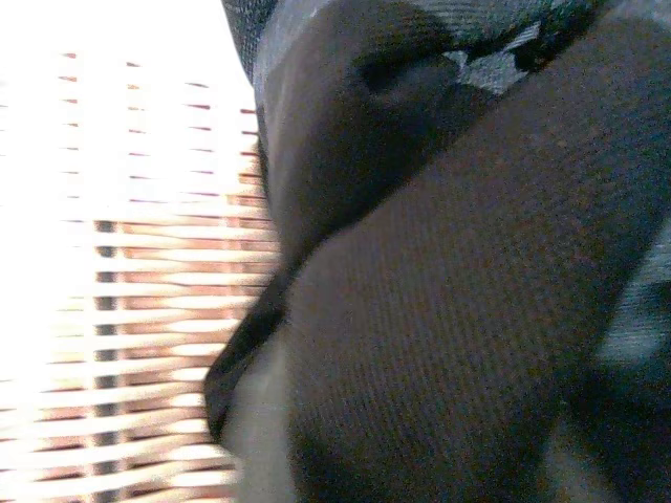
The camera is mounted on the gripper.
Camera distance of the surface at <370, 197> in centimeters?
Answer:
Roughly 6.9 centimetres
